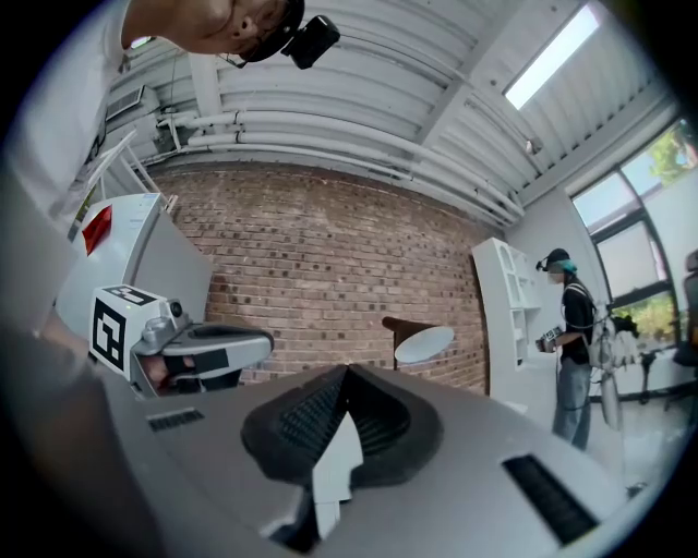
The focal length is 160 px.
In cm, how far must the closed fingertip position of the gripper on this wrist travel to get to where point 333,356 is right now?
87.9

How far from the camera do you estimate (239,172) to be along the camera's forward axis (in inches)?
43.76

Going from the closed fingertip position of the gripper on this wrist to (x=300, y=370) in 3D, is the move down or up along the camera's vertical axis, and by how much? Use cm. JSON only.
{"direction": "down", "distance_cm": 46.0}

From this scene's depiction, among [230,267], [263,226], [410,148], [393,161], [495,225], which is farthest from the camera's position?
[495,225]

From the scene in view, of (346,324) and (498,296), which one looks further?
(498,296)

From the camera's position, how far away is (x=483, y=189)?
4.610 ft

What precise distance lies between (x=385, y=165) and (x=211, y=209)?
5.039 feet

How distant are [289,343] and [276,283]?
1.162 feet

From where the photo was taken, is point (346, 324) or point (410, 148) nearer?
point (346, 324)

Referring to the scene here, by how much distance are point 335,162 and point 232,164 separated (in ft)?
3.141

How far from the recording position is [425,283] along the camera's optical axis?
1.229 metres

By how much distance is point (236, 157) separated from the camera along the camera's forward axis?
3.738ft

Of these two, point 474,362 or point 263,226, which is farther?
point 474,362

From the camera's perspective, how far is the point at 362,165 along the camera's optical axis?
127.9 centimetres

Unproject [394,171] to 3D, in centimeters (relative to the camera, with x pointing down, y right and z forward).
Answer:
(-97.7, 40.5, 134.9)

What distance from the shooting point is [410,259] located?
4.124 ft

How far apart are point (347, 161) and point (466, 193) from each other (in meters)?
1.352

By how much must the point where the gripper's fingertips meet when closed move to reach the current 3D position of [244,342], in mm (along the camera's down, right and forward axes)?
(12, -97, 33)

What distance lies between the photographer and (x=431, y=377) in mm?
992

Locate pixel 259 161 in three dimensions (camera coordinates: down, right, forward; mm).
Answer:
(-1044, -831, 1199)

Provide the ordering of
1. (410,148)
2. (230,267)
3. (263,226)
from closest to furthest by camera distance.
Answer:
(230,267)
(263,226)
(410,148)

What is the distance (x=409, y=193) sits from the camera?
1.558 m

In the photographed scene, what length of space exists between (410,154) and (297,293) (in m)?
1.704

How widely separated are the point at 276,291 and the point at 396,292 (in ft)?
2.578

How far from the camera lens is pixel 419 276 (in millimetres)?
1231

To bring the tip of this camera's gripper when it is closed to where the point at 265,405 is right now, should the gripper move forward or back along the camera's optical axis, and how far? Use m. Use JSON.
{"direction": "back", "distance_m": 0.058}

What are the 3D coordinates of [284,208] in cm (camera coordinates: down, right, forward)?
(-49.5, -48.3, 109.7)
